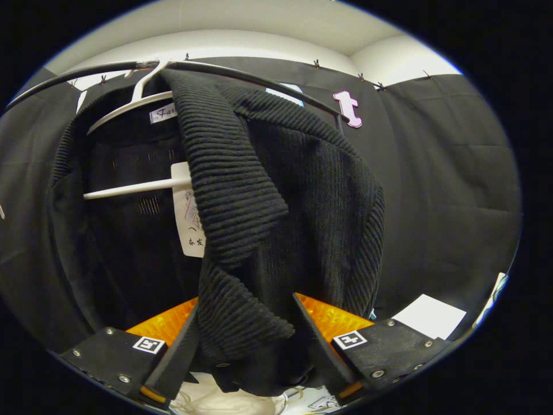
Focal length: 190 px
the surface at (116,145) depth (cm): 12.3
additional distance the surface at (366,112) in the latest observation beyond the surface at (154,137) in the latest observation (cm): 79.0
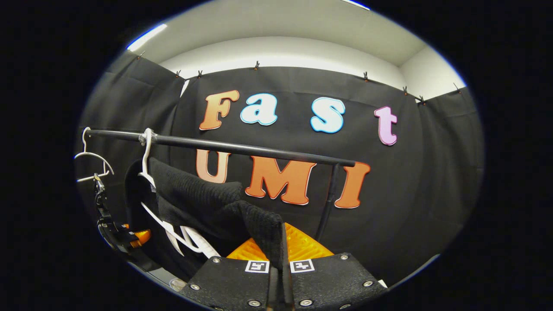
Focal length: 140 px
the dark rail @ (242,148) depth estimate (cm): 22.4
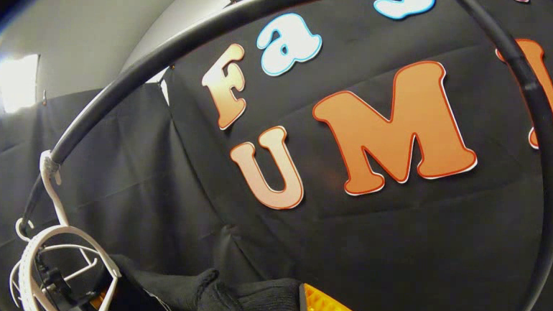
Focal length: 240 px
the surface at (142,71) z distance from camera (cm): 12.0
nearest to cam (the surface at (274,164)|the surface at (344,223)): surface at (344,223)
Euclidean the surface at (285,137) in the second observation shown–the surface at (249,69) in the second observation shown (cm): 70.5
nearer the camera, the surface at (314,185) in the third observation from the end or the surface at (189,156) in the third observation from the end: surface at (189,156) in the third observation from the end
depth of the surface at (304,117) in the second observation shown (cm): 74.1
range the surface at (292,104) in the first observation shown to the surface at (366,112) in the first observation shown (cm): 115.2
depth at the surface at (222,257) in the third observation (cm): 106.2
